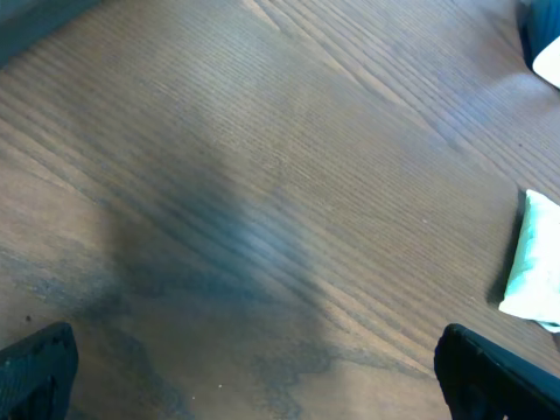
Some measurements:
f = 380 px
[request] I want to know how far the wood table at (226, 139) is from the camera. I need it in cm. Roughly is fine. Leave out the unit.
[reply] 21
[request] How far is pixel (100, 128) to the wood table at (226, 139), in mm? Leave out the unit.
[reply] 65
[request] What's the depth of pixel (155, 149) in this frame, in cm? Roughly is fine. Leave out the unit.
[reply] 19
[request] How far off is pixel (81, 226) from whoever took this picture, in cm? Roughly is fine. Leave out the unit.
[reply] 16
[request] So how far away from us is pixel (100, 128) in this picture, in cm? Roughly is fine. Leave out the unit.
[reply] 18
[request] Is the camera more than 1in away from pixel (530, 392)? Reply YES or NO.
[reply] YES
